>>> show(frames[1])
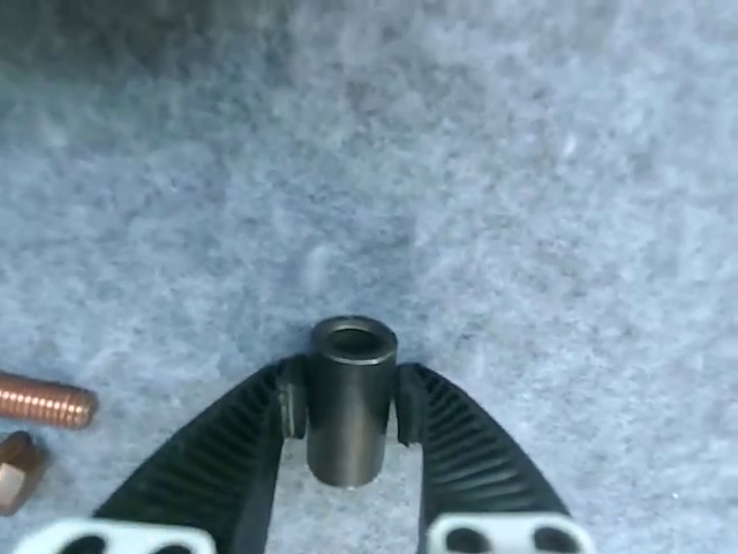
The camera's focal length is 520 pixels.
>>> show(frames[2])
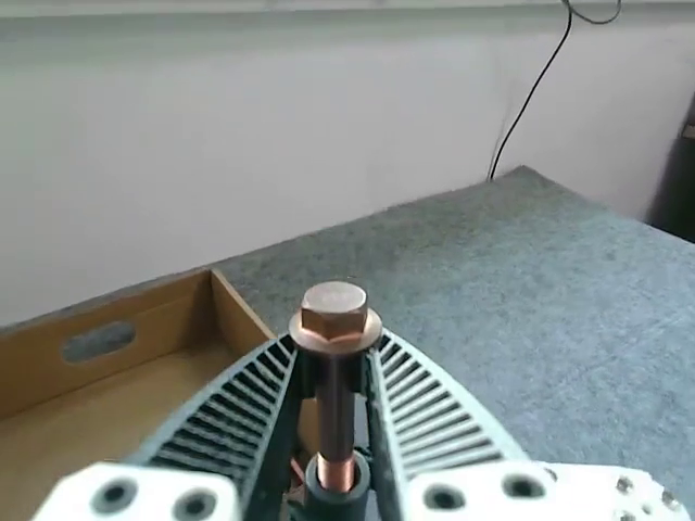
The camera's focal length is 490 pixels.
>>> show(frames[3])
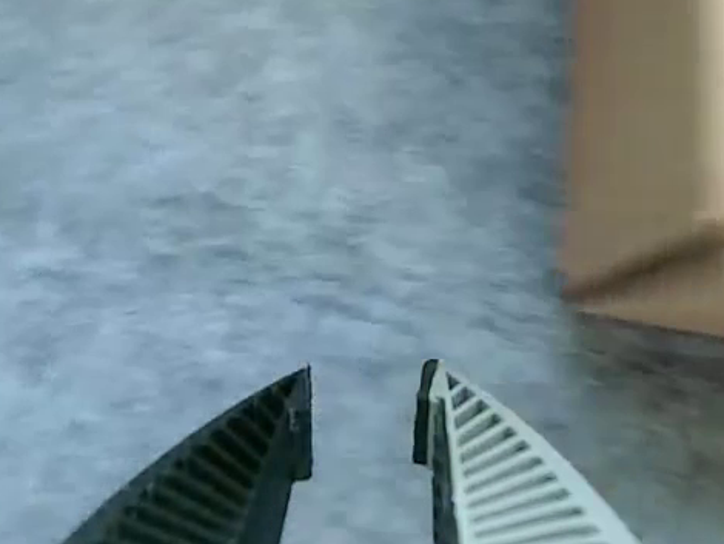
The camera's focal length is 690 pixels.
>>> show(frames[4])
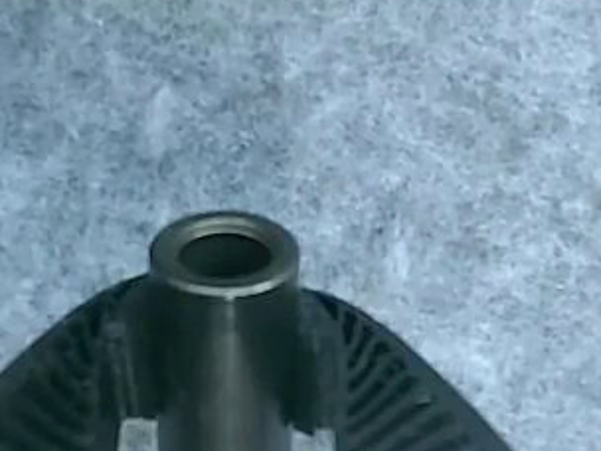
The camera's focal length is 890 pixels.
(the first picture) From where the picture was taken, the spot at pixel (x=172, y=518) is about 7.9 centimetres away.
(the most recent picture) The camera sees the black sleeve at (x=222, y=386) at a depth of 10.9 centimetres.
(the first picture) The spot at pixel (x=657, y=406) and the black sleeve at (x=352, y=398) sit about 7.4 centimetres from each other.
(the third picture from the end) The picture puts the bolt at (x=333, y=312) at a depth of 9.7 centimetres.
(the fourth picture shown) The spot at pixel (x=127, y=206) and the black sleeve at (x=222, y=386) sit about 4.5 centimetres from each other.
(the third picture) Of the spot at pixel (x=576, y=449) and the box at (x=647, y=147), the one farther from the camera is the spot at pixel (x=576, y=449).
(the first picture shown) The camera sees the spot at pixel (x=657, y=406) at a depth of 12.4 centimetres.
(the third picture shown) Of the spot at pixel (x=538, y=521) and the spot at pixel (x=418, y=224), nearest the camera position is the spot at pixel (x=538, y=521).
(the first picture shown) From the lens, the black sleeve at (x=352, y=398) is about 10.7 centimetres away.
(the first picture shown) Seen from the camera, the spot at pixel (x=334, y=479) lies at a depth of 11.7 centimetres.
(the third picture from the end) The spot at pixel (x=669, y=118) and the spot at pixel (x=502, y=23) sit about 58.7 centimetres from each other.
